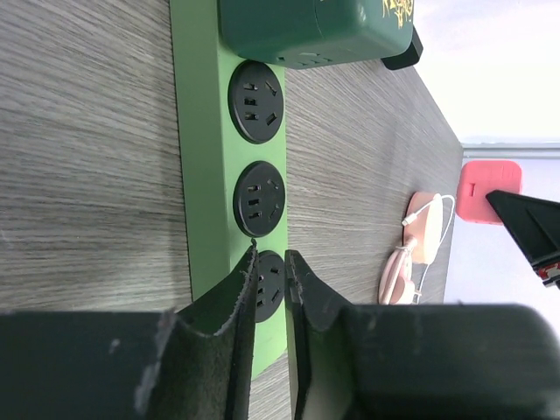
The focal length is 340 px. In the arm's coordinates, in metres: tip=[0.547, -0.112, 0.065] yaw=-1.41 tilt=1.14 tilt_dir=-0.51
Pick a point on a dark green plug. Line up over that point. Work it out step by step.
Dark green plug: pixel (315, 31)
Spot straight below the gripper: (242, 249)
Offset right in the picture ≈ -0.017 m, after correcting for the viewing angle (in raw pixels, the point is right of the landing spot)
Offset up in the picture ≈ 0.080 m
Picture right, in the arm's axes = (cos(yaw), sin(yaw)) = (cos(-1.41), sin(-1.41)) = (0.160, -0.987)
Picture up, in the arm's axes = (-sin(yaw), cos(yaw)) = (0.987, 0.160)
Move = offset right * picture right + offset up * picture up = -0.017 * (0.160, -0.987) + 0.080 * (0.987, 0.160) = (0.076, 0.030) m
Goal = tip + move = (0.547, -0.112) + (0.076, 0.030) = (0.623, -0.082) m
Length of the move = sqrt(0.076^2 + 0.030^2) = 0.082 m
Lined up to begin with (within 0.02 m)? 0.082 >= 0.02, so no
